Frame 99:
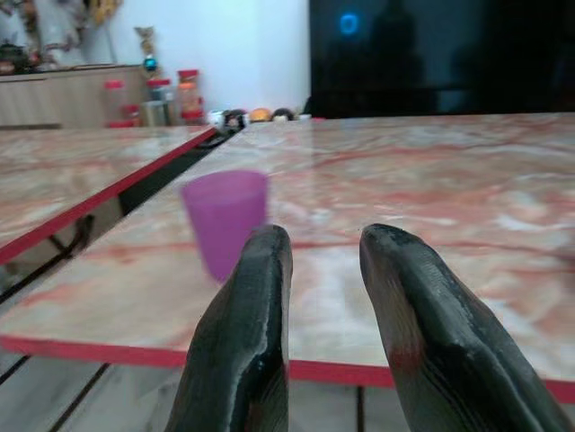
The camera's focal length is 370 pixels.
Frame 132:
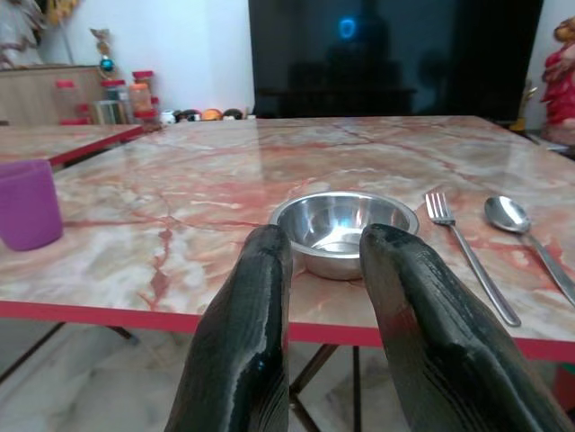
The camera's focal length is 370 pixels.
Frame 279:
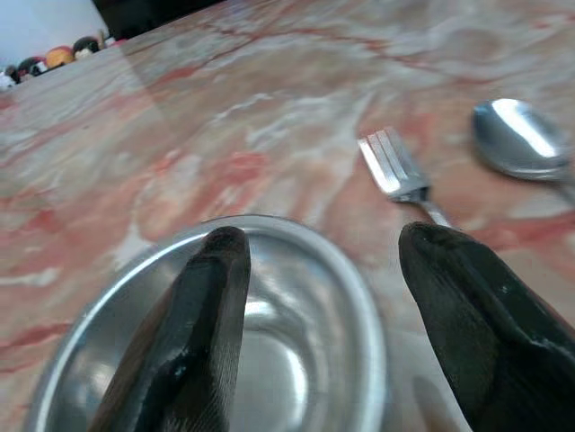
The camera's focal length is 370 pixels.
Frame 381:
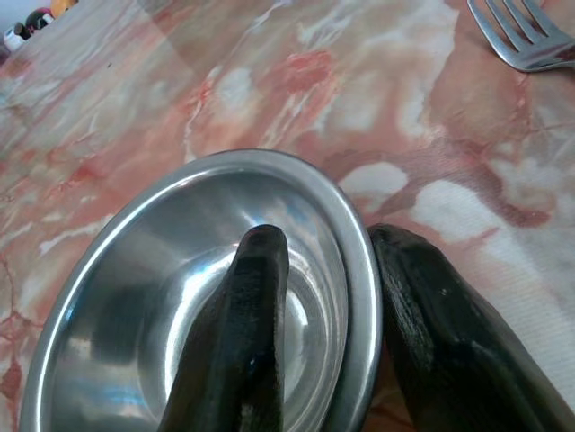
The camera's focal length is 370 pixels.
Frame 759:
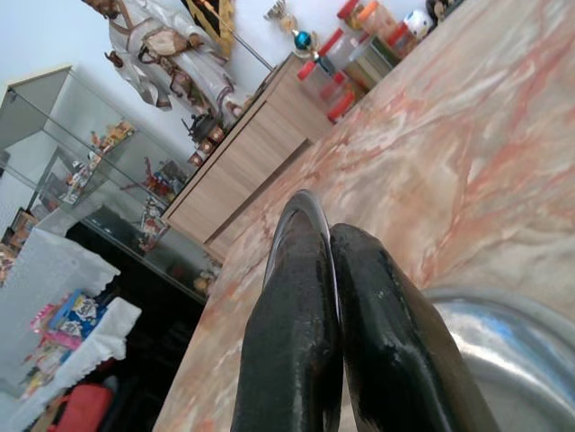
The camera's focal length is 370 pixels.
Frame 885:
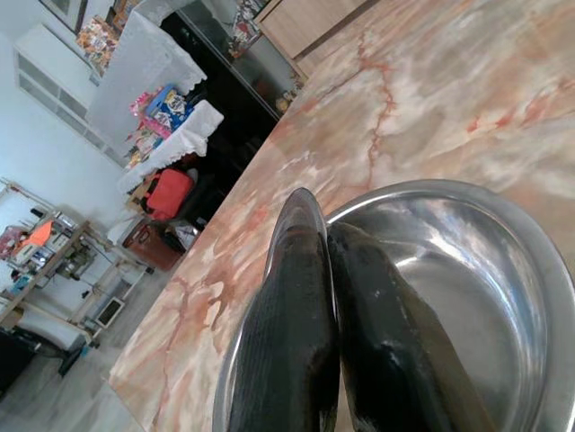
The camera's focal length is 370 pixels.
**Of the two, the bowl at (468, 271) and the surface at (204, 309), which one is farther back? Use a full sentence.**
Depth comparison of the bowl at (468, 271) and the surface at (204, 309): the farther is the surface at (204, 309).

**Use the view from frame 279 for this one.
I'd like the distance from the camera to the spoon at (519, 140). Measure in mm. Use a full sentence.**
From the lens, the spoon at (519, 140) is about 183 mm away.

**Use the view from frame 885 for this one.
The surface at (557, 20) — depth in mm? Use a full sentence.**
From where the picture was taken, the surface at (557, 20) is about 286 mm away.

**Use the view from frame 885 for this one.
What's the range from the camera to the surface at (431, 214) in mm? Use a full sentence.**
The camera sees the surface at (431, 214) at a depth of 177 mm.

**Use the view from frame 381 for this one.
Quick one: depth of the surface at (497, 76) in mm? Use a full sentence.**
The camera sees the surface at (497, 76) at a depth of 154 mm.

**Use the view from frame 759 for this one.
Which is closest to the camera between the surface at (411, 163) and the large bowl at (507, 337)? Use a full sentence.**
Of the surface at (411, 163) and the large bowl at (507, 337), the one in front from the camera's view is the large bowl at (507, 337).

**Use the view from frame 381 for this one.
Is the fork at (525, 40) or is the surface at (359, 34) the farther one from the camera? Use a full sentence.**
Between the fork at (525, 40) and the surface at (359, 34), the greater distance from the camera belongs to the surface at (359, 34).

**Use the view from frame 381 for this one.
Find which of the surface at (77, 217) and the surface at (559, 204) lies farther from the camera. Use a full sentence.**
Of the surface at (77, 217) and the surface at (559, 204), the more remote from the camera is the surface at (77, 217).

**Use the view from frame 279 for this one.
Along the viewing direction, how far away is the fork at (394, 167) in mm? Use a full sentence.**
From where the picture was taken, the fork at (394, 167) is about 212 mm away.

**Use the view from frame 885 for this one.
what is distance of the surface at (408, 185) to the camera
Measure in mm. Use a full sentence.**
From the lens, the surface at (408, 185) is about 188 mm away.

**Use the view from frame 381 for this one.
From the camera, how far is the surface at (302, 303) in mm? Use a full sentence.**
The image puts the surface at (302, 303) at a depth of 129 mm.

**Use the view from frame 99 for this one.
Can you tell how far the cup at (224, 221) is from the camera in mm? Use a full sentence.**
From the lens, the cup at (224, 221) is about 275 mm away.

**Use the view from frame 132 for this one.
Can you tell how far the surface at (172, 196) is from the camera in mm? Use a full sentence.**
The camera is separated from the surface at (172, 196) by 508 mm.

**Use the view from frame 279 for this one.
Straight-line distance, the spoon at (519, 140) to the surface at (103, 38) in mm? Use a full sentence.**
As the crow flies, the spoon at (519, 140) to the surface at (103, 38) is 1511 mm.

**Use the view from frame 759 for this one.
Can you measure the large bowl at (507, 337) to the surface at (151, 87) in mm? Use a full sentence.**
The 3D distance between the large bowl at (507, 337) and the surface at (151, 87) comes to 1369 mm.

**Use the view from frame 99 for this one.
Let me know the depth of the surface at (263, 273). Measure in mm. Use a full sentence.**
In camera coordinates, the surface at (263, 273) has a depth of 71 mm.

